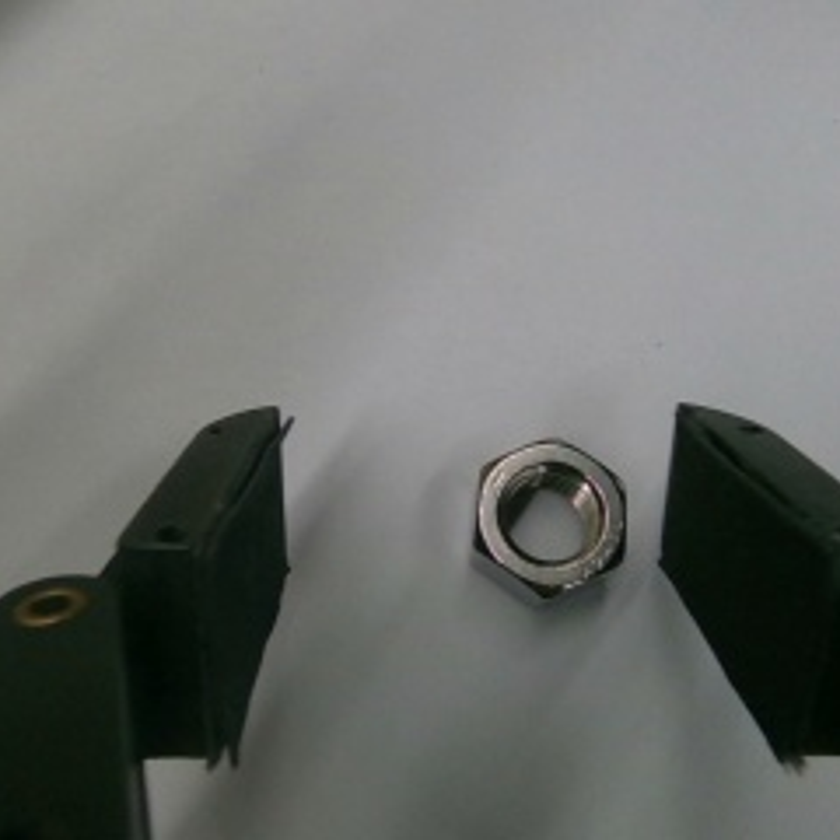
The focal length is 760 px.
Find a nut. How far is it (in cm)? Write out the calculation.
Location: (544, 467)
Endpoints: (549, 442), (549, 600)
Size in the image = 600 - 442 = 158 px
Real size ~ 2.3 cm
Depth = focal length * real size / size in the image = 760 * 2.3 / 158 = 11.1 cm
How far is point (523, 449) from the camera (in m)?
0.115
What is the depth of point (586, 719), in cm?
10.6
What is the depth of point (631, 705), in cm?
10.7
